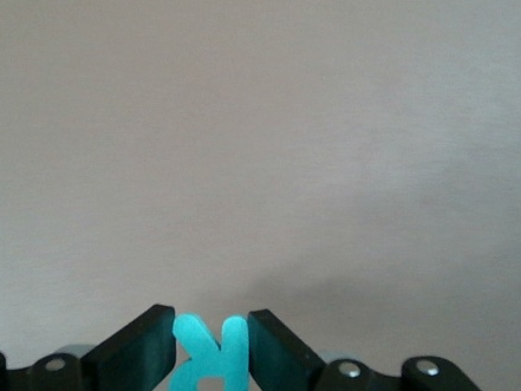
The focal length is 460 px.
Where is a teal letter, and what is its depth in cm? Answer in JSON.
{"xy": [226, 363], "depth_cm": 14.0}
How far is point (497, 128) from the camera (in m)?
0.238
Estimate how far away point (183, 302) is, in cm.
22.3
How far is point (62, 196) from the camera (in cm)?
23.6
